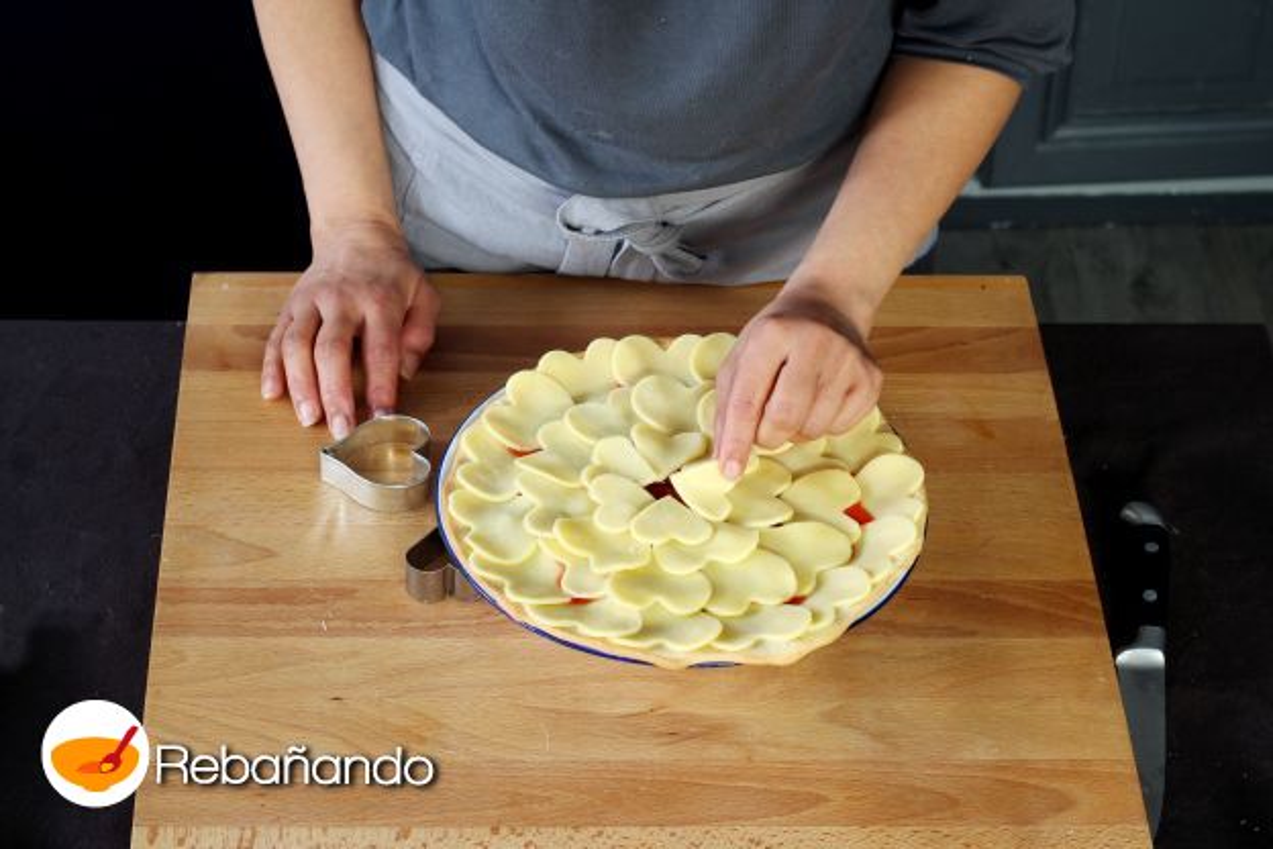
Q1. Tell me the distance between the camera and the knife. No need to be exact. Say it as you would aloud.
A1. one hundred fifty centimetres

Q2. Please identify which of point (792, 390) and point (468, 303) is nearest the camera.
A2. point (792, 390)

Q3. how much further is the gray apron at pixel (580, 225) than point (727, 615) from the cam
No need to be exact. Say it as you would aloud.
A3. twenty-five centimetres

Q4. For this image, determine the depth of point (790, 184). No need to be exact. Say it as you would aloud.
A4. one hundred forty-six centimetres

